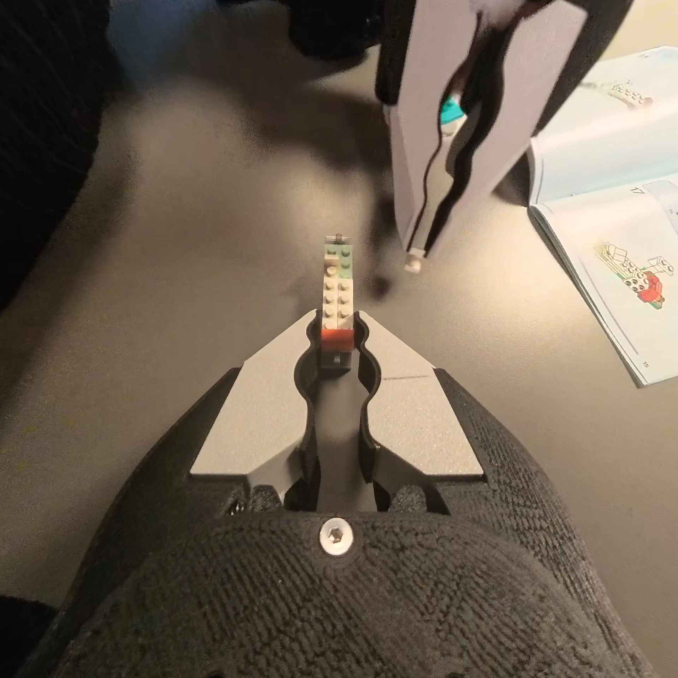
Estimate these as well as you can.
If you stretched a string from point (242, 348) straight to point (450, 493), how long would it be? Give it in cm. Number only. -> 12.4
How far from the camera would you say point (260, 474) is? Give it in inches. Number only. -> 2.5
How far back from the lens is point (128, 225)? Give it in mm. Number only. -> 176
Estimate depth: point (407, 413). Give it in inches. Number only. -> 3.1
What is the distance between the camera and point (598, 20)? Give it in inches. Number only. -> 4.2
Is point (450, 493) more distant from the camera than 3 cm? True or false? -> true
